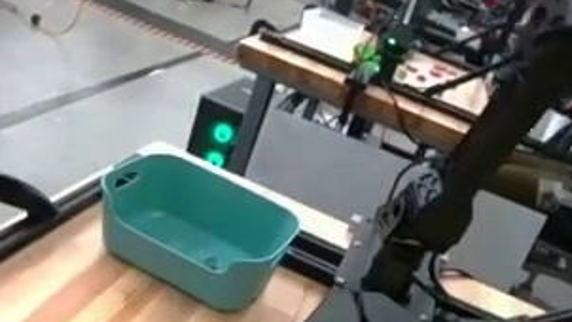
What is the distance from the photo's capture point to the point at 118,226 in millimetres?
645

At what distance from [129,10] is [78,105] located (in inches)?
82.58

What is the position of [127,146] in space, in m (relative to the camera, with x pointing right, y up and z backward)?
(-0.741, 0.062, -2.927)

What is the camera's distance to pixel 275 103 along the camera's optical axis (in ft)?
6.235

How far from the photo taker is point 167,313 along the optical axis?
0.613 meters

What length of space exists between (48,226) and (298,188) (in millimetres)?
1169

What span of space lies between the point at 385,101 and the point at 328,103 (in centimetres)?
16.1

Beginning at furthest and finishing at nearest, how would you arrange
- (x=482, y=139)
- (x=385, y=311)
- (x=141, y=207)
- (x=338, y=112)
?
(x=338, y=112), (x=141, y=207), (x=482, y=139), (x=385, y=311)

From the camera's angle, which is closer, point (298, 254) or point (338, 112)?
point (298, 254)

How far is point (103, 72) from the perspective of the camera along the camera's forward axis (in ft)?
12.107

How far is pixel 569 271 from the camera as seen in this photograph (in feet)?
6.520

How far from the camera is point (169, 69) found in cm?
412.1

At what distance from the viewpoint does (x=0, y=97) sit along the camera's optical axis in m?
2.993

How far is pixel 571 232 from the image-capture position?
197.0 centimetres

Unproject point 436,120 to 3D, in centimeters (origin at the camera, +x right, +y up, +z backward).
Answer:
(41.5, 11.0, -169.3)

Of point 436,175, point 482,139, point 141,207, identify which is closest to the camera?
point 482,139

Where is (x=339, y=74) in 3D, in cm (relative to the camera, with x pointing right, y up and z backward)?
(16.0, 25.0, -183.1)

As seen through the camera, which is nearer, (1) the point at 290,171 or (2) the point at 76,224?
(2) the point at 76,224

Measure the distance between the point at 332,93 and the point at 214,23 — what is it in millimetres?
3791

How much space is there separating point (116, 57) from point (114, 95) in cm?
61.1

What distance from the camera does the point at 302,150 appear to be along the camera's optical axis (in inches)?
70.15

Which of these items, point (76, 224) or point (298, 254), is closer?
point (76, 224)

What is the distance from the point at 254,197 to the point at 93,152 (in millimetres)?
2215
